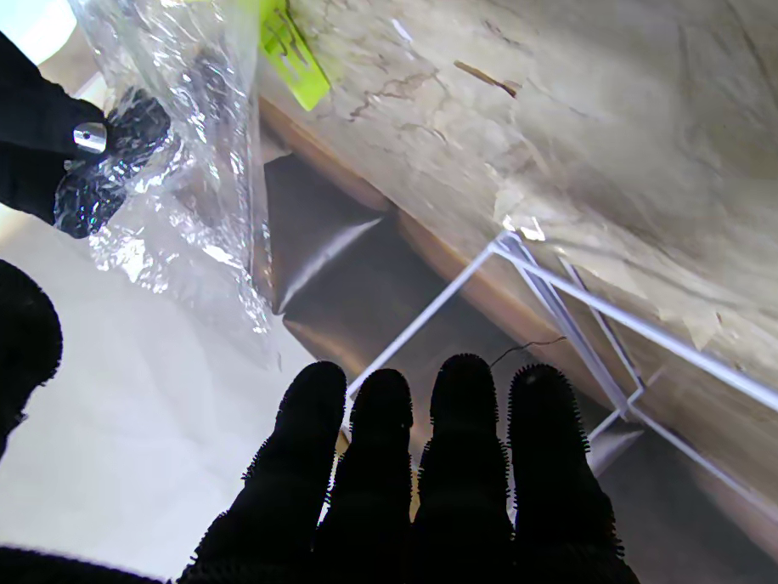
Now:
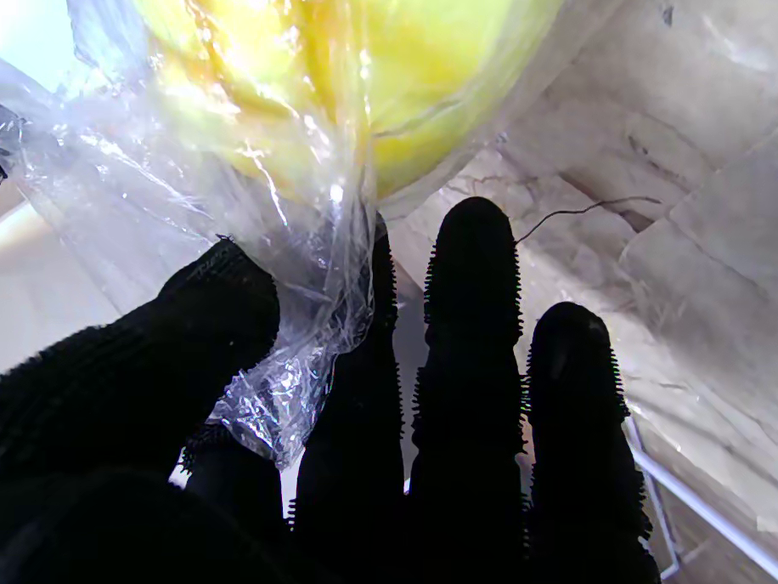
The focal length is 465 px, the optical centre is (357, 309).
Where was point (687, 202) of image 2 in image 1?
[533, 63]
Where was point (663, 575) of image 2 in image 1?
[630, 399]
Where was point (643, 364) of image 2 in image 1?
[555, 209]
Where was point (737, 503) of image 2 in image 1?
[645, 305]
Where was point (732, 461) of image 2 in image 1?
[630, 269]
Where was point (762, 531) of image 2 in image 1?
[666, 322]
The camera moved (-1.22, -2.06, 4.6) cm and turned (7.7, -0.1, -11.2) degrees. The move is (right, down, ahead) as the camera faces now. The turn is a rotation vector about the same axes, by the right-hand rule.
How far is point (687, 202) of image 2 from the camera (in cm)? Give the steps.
Match in image 1: (533, 63)
Lens distortion: small
Corrected for the turn = (533, 63) rotated by (-7.7, 0.1, 11.2) degrees = (561, 173)
Parallax in x = 561 − 687 = -126 px
Pixels from centre = 561 − 357 = 204 px
Depth = (focal length × move right − pixels from centre × move ahead) ÷ parallax = (465 × (-1.22) − 204 × 4.6) ÷ (-126) = (-567.3 − 938.4) ÷ (-126) = -1505.7 ÷ (-126) = 12.0 cm
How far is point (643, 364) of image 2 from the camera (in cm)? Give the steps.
Match in image 1: (555, 209)
Lens distortion: small
Corrected for the turn = (555, 209) rotated by (-7.7, 0.1, 11.2) degrees = (563, 312)
Parallax in x = 563 − 643 = -80 px
Pixels from centre = 563 − 357 = 206 px
Depth = (focal length × move right − pixels from centre × move ahead) ÷ parallax = (465 × (-1.22) − 206 × 4.6) ÷ (-80) = (-567.3 − 947.6) ÷ (-80) = -1514.9 ÷ (-80) = 18.9 cm
